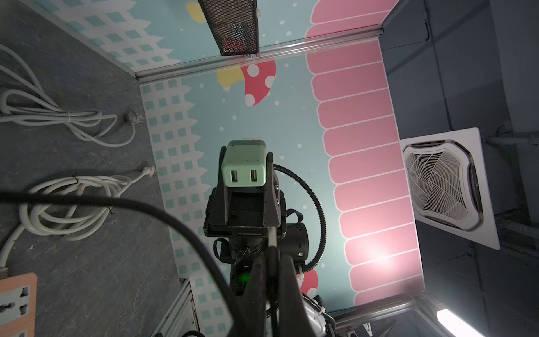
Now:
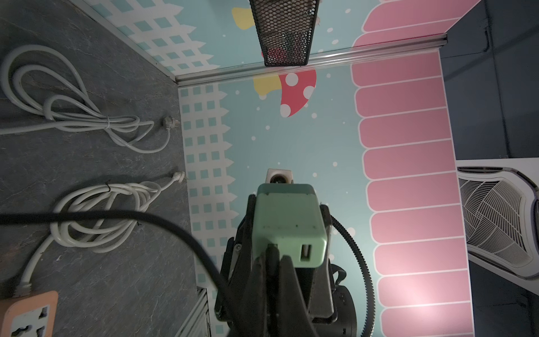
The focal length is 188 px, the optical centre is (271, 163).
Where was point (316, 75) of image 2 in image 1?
[276, 65]
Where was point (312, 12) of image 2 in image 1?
[251, 5]
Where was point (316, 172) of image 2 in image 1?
[283, 155]
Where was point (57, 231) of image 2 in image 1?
[28, 220]
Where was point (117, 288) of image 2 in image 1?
[95, 276]
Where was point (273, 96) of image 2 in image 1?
[237, 87]
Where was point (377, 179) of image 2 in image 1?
[336, 155]
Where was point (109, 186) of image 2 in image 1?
[77, 178]
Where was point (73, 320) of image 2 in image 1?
[54, 305]
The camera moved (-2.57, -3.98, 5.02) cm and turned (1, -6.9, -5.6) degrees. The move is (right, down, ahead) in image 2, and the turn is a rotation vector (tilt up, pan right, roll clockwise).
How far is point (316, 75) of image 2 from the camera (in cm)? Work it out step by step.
In image 1: (276, 65)
Lens distortion: small, but non-square pixels can throw off triangulation
Depth ~ 69.2 cm
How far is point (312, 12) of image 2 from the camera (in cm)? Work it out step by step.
In image 1: (251, 5)
Lens distortion: small, but non-square pixels can throw off triangulation
Depth ~ 23.8 cm
